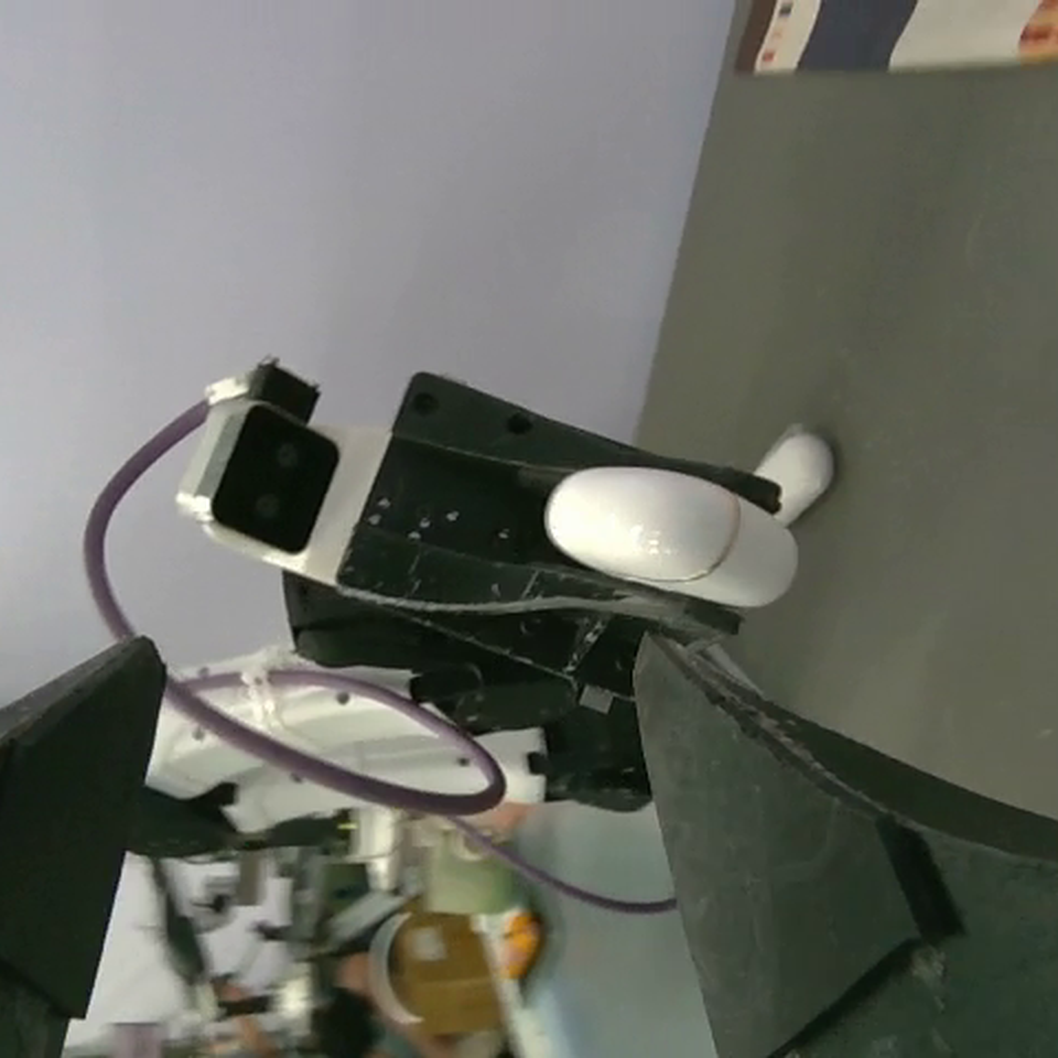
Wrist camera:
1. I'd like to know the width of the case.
About 0.024 m
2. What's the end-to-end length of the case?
About 0.055 m
